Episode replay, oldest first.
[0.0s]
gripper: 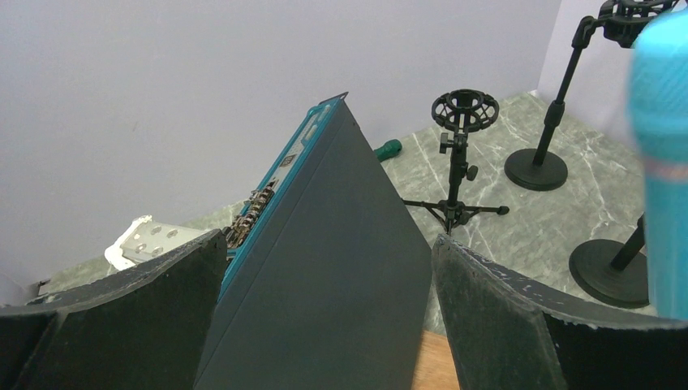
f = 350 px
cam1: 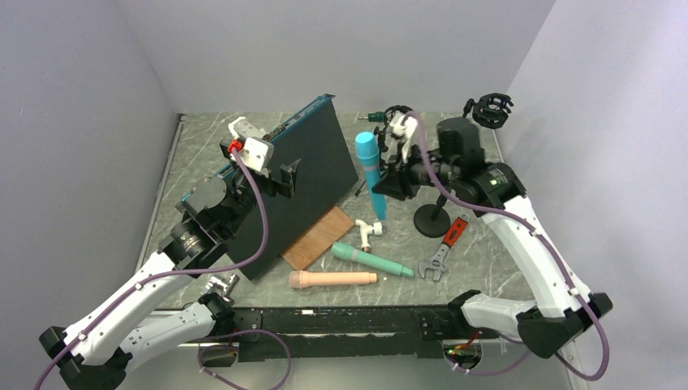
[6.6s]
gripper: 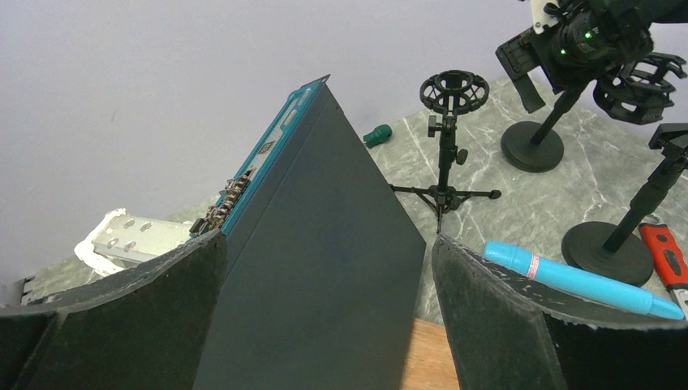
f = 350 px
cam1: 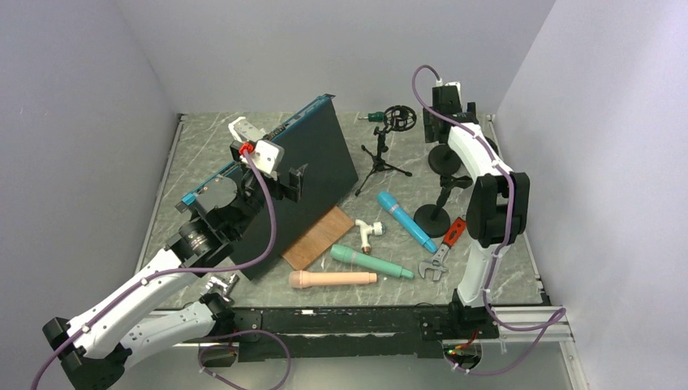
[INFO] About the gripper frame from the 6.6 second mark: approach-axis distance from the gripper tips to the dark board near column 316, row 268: 6.7 cm
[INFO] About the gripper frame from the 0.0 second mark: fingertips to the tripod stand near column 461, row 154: 36.9 cm
